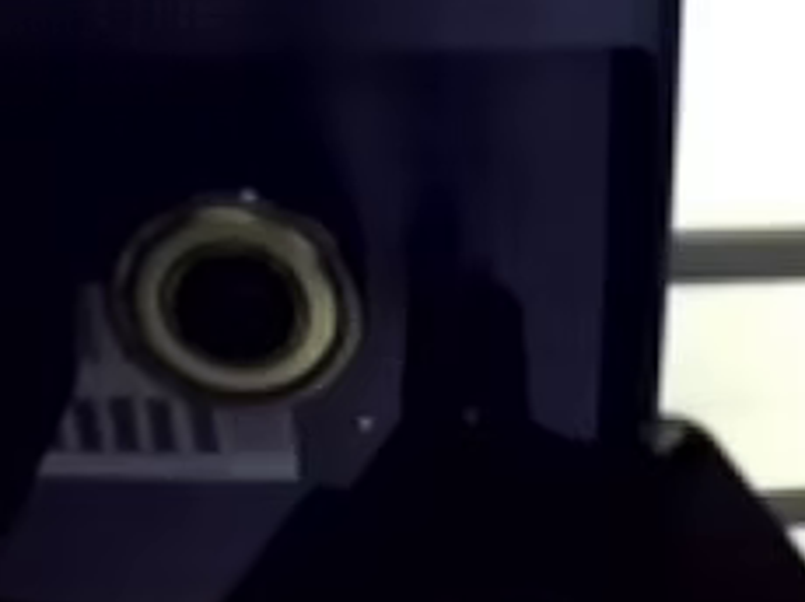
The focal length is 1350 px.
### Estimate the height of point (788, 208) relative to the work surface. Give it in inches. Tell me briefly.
Its height is 0.0 inches.

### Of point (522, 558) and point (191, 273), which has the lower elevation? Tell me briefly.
It's point (191, 273).

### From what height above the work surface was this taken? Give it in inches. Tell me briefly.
It's 6.5 inches up.

